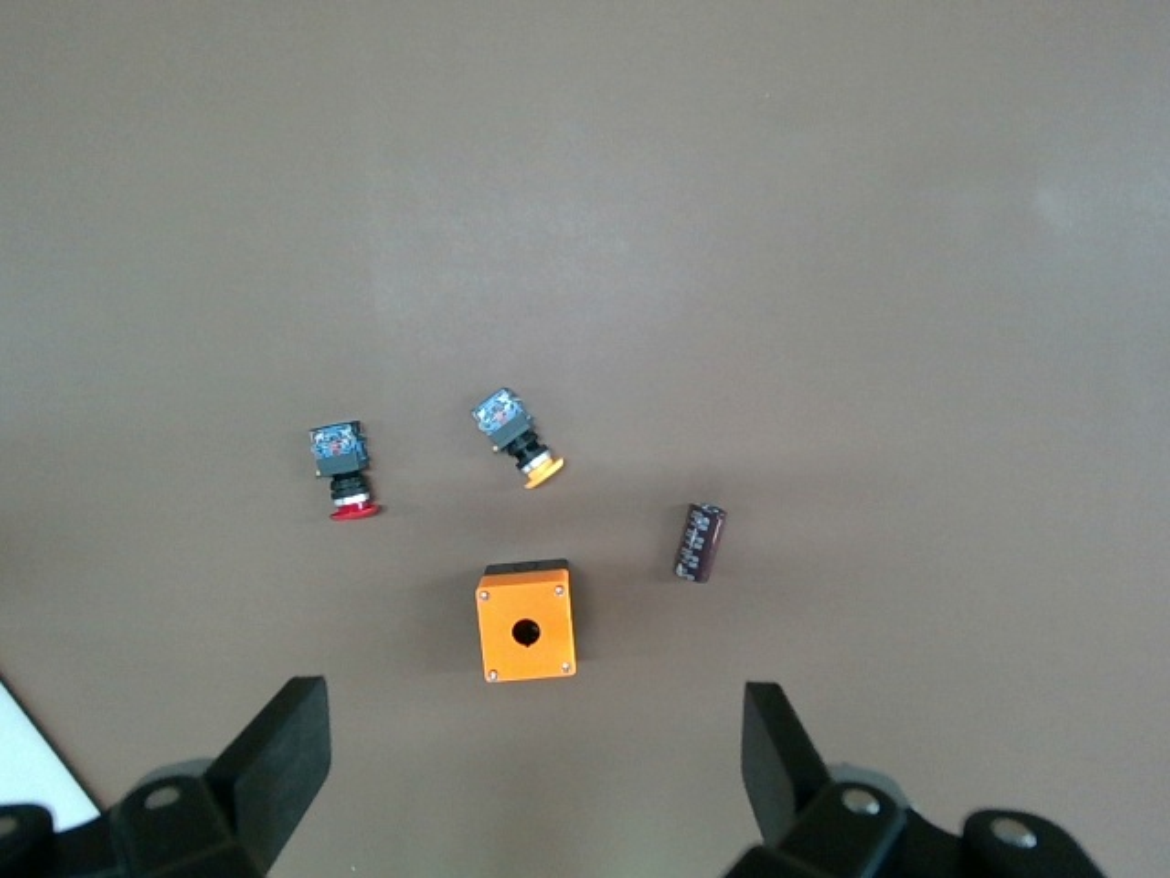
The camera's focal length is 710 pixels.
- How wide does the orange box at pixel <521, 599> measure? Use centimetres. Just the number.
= 7.2
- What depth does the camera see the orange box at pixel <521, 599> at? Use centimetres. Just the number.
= 55.1
